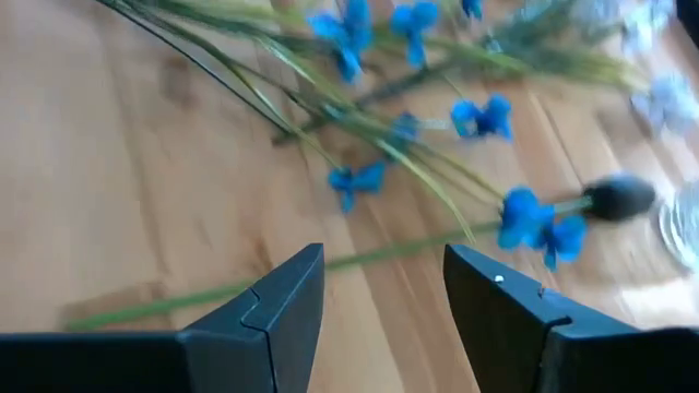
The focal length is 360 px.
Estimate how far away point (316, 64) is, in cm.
22.0
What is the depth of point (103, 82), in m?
0.18
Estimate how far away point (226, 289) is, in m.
0.17
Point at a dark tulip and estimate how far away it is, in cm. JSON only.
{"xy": [623, 194], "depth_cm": 22.1}
